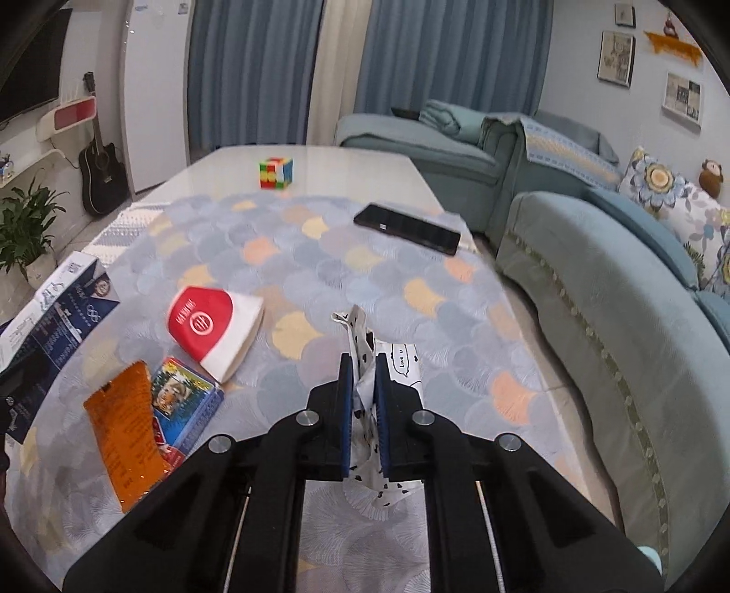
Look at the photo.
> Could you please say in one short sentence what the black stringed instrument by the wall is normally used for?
It is normally used for playing music.
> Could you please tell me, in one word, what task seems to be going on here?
Grasping
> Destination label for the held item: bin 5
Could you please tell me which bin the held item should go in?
It should go in bin 5.
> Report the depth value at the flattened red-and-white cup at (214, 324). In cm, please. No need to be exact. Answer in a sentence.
The range from the camera to the flattened red-and-white cup at (214, 324) is 21 cm.
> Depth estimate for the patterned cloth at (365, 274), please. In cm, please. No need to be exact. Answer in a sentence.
The distance between the lens and the patterned cloth at (365, 274) is 33 cm.
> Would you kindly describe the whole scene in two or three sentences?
A black gripper is over a long table in a living room, with a black-and-white printed item at its jaws. The table has a scale-patterned cover and holds a colourful puzzle cube, a black rectangular object, a red-and-white cup and some packaging. Grey-green sofas, blue curtains, a guitar and a plant surround it.
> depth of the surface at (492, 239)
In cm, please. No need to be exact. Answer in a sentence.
The distance between the lens and the surface at (492, 239) is 121 cm.
